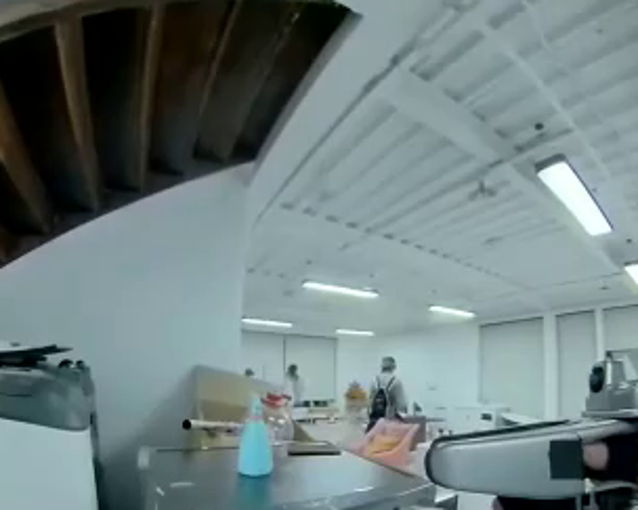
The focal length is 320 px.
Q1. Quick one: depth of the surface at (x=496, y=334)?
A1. about 512 cm

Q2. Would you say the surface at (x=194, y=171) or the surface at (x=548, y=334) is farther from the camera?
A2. the surface at (x=548, y=334)

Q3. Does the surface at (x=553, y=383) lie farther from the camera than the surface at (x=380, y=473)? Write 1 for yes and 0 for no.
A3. 1

